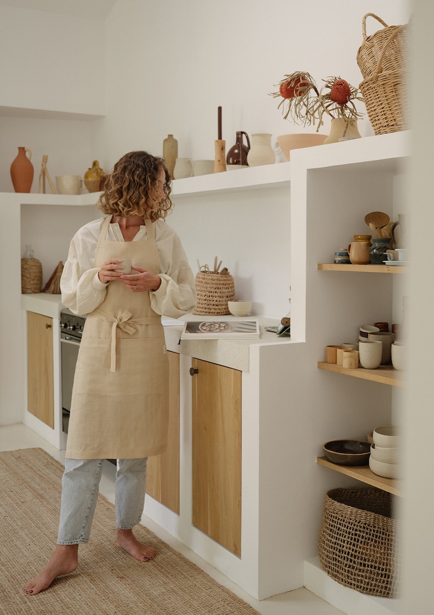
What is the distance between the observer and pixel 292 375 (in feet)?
7.73

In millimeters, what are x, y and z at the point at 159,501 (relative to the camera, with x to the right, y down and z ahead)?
(-268, 899, 2957)

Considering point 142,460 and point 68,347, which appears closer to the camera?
point 142,460

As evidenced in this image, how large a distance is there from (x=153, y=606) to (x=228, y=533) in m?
0.39

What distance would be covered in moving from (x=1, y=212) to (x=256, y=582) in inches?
137

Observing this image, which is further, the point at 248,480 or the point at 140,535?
the point at 140,535

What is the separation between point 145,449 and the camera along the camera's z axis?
8.09 ft

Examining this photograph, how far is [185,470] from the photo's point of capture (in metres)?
2.73

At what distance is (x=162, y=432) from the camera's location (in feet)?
8.26

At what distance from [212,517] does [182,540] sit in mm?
316

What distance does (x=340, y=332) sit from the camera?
2516 millimetres

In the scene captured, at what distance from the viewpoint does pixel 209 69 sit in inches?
150

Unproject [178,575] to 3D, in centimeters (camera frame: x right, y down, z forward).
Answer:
(-15, 104, 246)

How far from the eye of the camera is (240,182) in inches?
125

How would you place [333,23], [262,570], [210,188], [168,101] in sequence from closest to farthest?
[262,570] → [333,23] → [210,188] → [168,101]

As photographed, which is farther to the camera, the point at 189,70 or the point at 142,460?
the point at 189,70

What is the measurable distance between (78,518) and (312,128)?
6.51 ft

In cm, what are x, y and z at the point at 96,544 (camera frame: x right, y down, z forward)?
(-52, 102, 273)

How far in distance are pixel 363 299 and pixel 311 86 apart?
36.0 inches

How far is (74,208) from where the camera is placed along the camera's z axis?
542 centimetres

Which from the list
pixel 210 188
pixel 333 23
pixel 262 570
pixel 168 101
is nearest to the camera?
pixel 262 570

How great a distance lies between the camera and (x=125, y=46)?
188 inches

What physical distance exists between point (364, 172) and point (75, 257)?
118 centimetres
